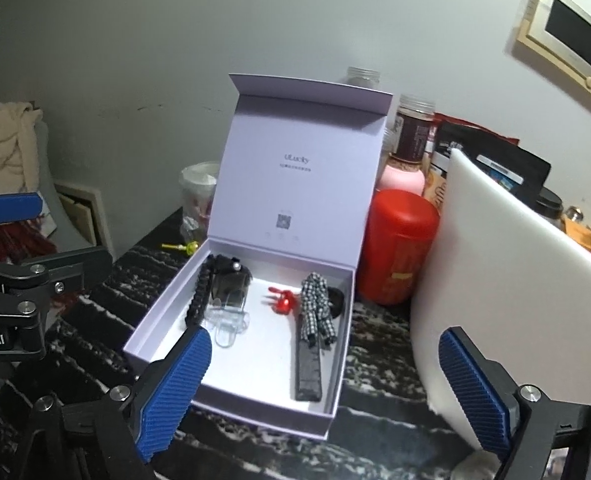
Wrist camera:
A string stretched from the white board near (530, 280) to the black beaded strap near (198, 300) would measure 14 inches.
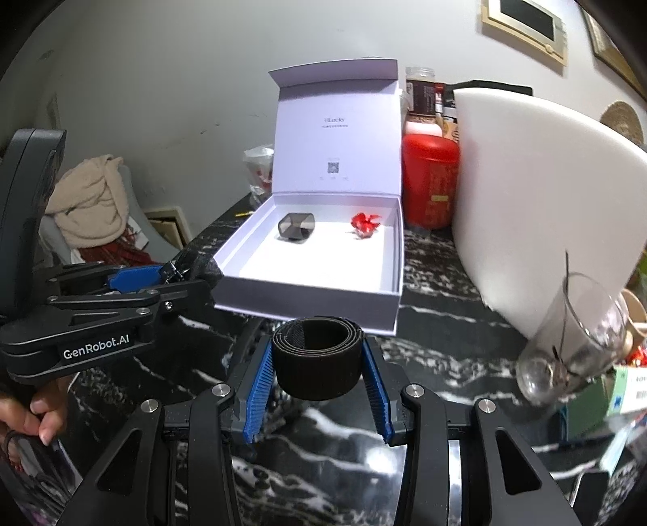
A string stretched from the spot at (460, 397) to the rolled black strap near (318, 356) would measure 7 inches.
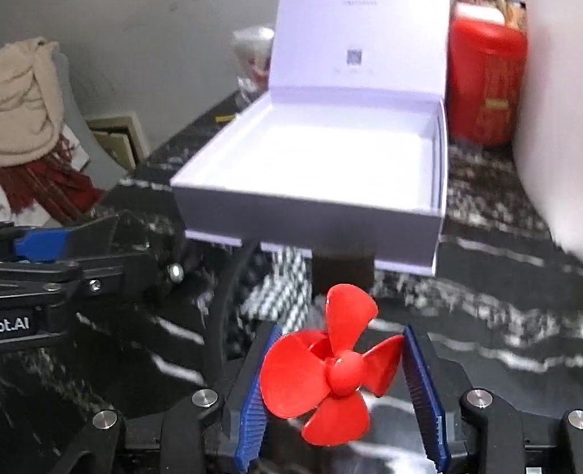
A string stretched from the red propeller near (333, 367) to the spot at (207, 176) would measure 11 inches.
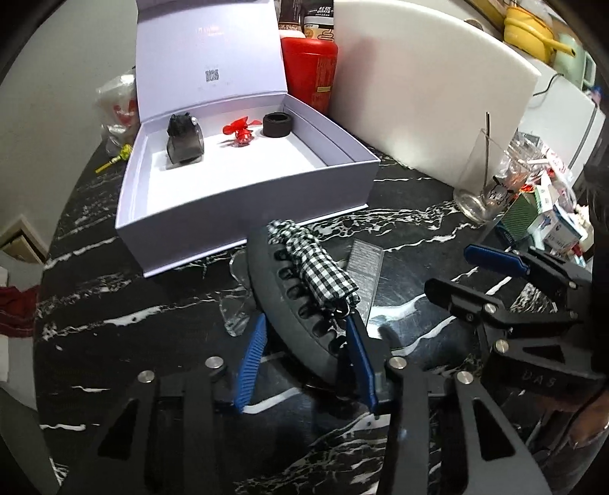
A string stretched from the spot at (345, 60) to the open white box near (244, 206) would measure 13 inches.
